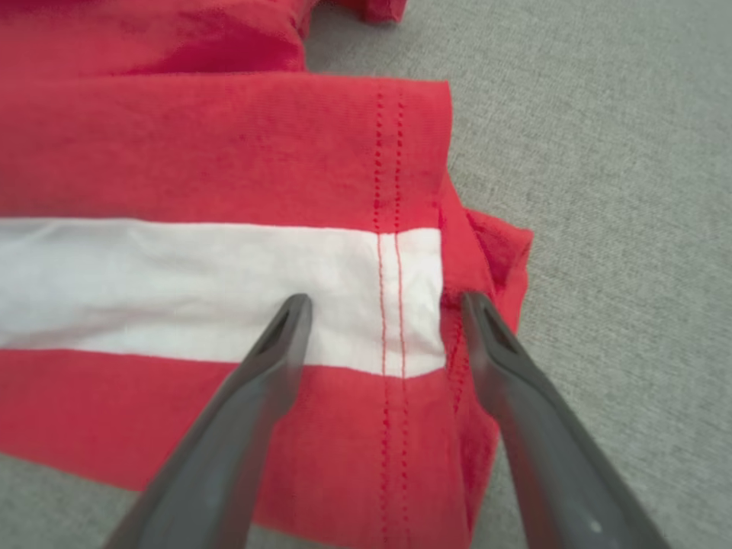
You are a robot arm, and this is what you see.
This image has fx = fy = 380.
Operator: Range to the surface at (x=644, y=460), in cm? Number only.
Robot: 9.8
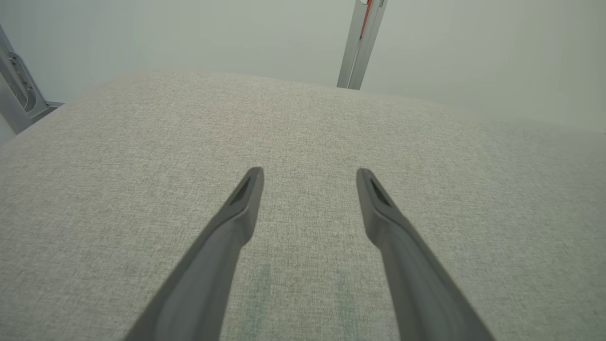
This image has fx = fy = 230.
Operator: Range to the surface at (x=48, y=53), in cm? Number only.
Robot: 64.4
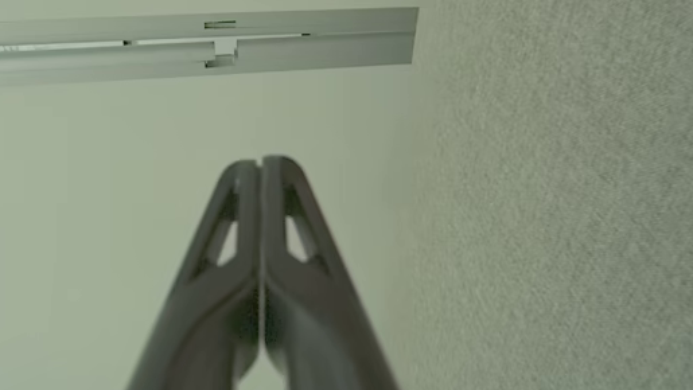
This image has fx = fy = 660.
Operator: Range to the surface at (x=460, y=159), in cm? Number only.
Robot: 33.7
